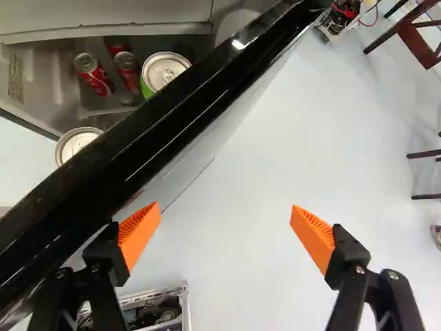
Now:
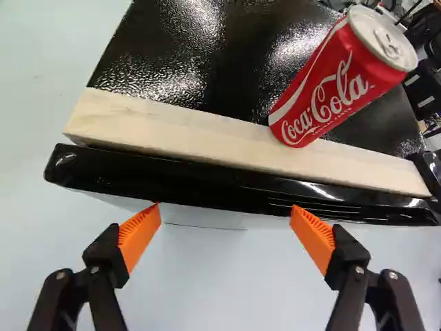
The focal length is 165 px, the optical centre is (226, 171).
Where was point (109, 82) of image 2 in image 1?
out of view
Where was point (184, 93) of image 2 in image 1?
out of view
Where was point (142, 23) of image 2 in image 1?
out of view
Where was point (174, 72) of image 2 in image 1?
out of view
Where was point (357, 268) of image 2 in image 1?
on the gripper
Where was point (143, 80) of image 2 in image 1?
out of view
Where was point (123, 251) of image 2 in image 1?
on the gripper
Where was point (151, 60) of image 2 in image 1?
out of view
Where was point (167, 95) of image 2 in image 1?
out of view
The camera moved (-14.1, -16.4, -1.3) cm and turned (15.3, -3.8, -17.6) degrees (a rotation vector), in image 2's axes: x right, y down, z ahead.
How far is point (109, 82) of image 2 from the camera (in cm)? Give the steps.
In image 1: out of view, so can't triangulate
Depth by eye ~ 17.1 cm
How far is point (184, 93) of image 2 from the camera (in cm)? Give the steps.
In image 1: out of view, so can't triangulate
Depth by eye ~ 18.9 cm
